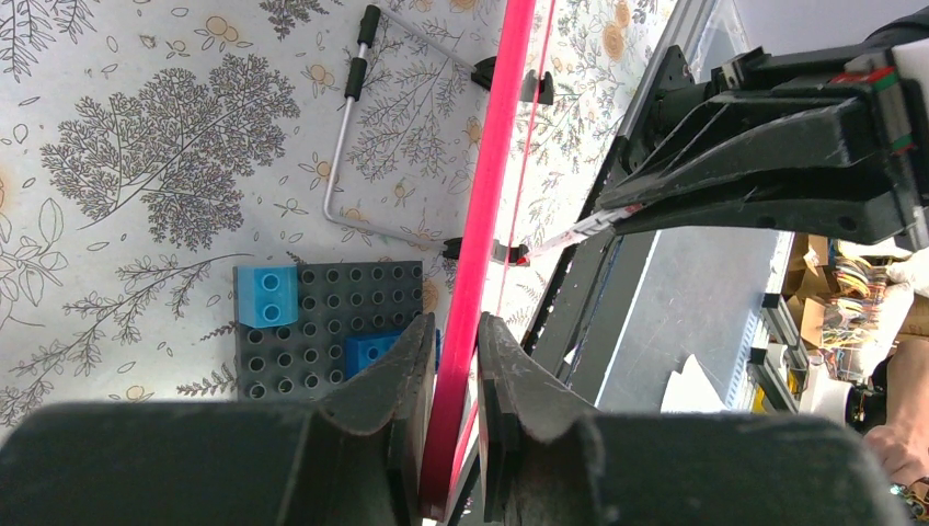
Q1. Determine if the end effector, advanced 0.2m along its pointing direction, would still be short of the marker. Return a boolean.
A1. False

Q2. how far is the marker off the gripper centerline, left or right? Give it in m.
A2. Something like 0.075m to the right.

